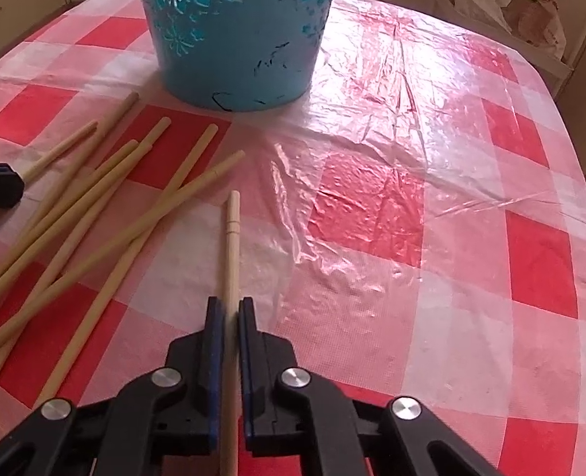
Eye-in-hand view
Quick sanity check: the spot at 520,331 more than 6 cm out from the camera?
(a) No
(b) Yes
(b)
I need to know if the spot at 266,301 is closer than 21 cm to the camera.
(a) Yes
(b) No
(a)
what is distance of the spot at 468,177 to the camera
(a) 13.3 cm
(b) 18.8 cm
(b)
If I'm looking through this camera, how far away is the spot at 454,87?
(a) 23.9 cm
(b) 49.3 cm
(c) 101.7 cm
(a)
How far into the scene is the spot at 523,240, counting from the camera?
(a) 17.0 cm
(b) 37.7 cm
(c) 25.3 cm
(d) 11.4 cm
(a)
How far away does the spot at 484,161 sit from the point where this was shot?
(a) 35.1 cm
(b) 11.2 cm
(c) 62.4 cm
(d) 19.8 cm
(d)
